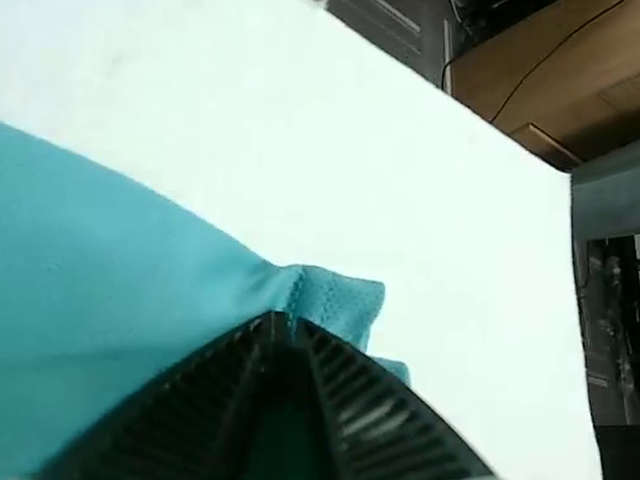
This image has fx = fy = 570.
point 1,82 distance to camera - 0.170m.
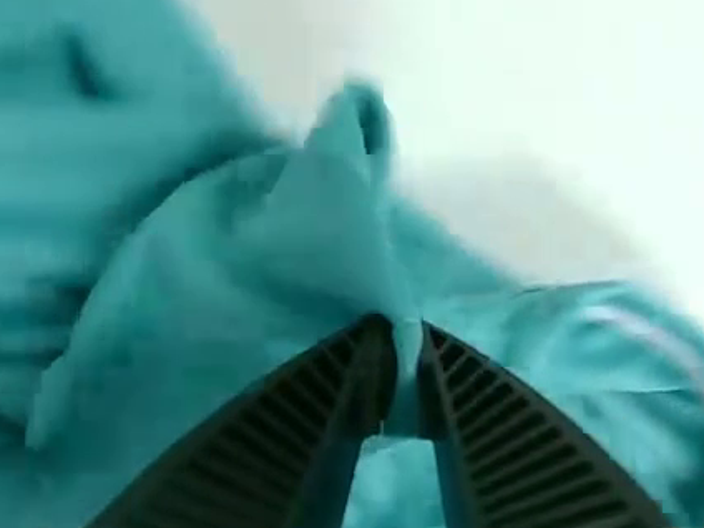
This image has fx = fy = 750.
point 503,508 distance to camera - 0.090m.
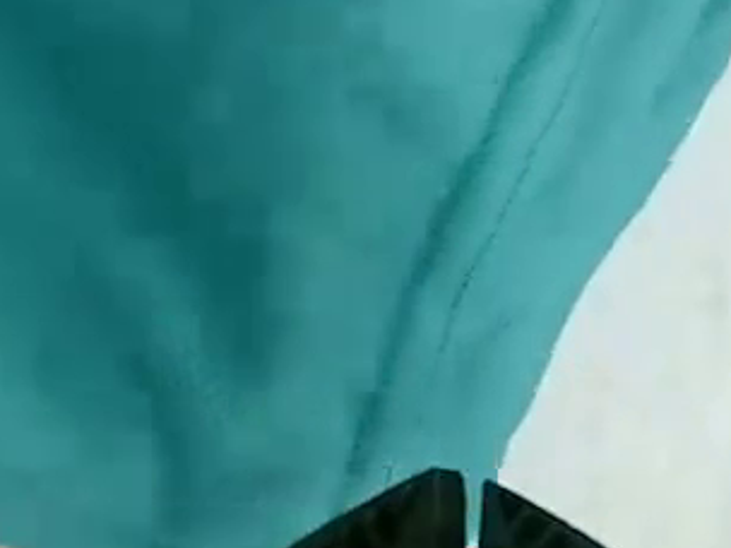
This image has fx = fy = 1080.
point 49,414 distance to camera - 0.180m.
